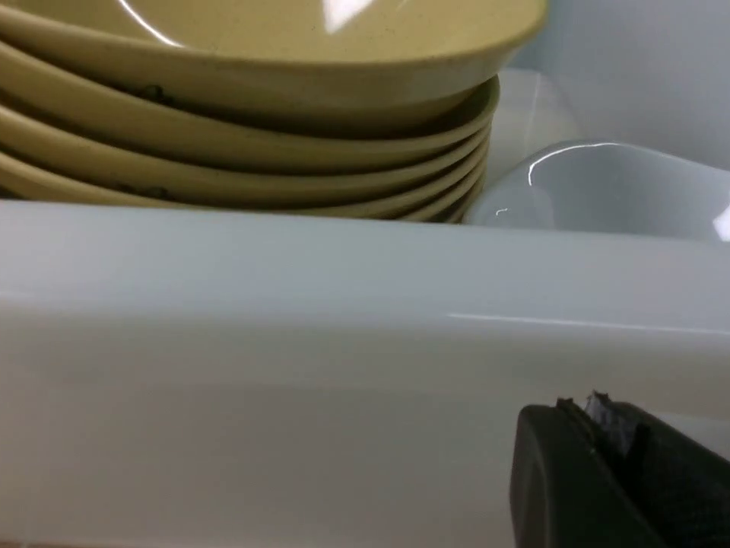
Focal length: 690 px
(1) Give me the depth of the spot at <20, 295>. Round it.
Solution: It's 0.10 m away.
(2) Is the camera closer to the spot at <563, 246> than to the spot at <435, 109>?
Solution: yes
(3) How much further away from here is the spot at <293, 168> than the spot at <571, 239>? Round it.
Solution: Around 0.06 m, I think.
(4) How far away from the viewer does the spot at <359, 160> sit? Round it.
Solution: I'd estimate 0.18 m.
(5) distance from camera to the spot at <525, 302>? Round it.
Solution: It's about 0.11 m away.
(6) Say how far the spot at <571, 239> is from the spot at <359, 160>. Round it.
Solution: ~0.08 m
